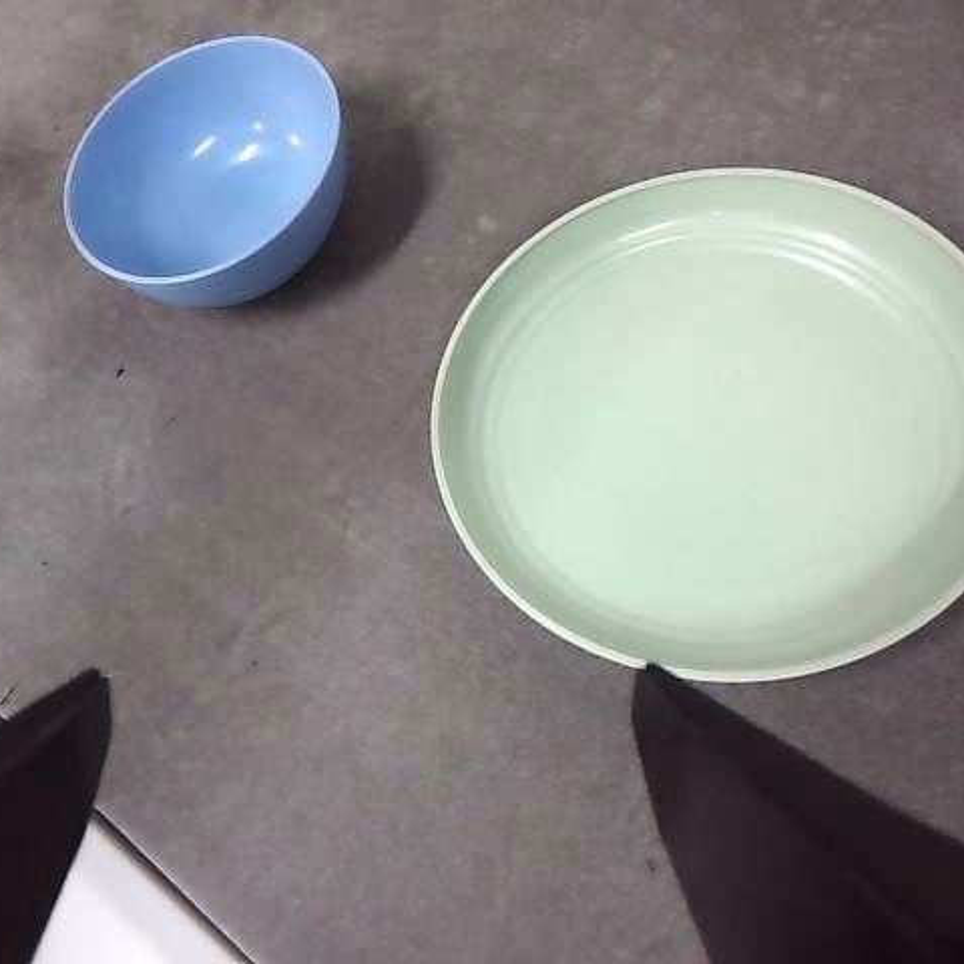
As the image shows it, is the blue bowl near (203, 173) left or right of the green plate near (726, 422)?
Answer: left
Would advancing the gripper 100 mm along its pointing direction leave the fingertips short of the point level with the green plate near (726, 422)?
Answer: yes
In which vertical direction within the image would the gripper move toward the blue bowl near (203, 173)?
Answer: up
